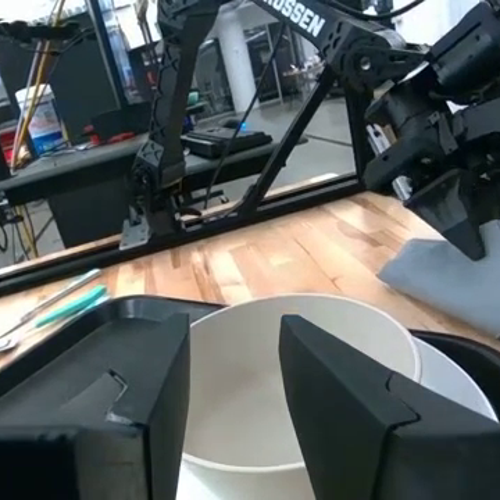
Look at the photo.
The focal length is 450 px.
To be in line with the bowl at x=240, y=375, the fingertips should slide 25 mm right.
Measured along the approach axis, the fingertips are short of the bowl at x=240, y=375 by 196 mm.
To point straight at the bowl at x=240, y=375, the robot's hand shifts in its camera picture down.
